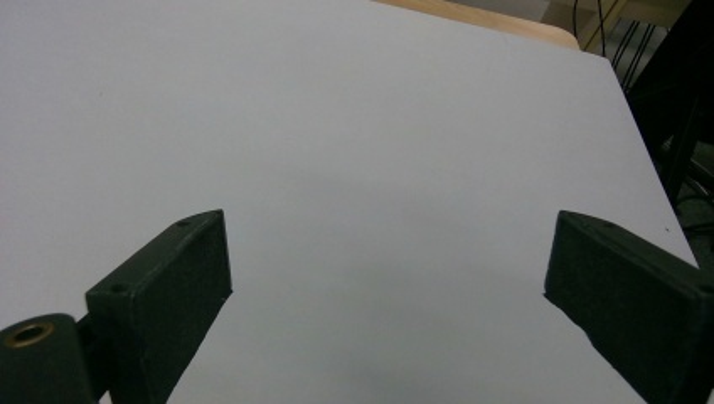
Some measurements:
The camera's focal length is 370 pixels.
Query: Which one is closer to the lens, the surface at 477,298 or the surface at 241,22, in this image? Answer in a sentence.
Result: The surface at 477,298 is the nearer one.
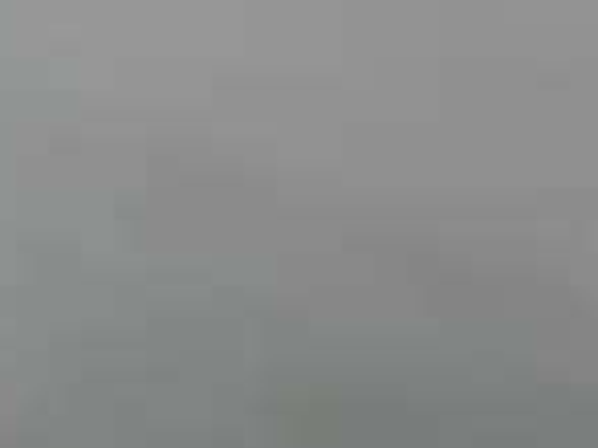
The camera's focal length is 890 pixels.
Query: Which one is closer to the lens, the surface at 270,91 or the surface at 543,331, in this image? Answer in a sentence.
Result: The surface at 543,331 is the nearer one.
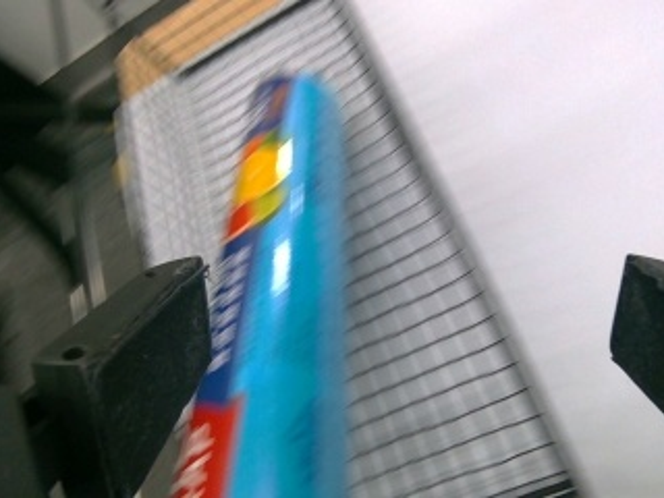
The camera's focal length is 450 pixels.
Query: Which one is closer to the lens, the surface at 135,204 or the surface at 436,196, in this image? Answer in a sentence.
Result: The surface at 436,196 is the nearer one.
